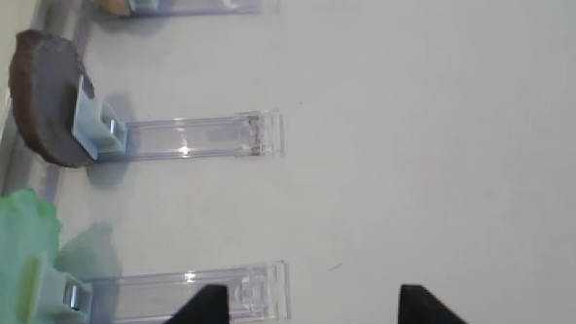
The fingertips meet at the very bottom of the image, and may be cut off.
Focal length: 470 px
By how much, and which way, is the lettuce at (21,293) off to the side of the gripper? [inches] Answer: left by 6.2
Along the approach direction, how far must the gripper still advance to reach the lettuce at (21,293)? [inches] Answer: 4.9
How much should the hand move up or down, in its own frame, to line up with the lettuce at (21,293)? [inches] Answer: down by 2.6
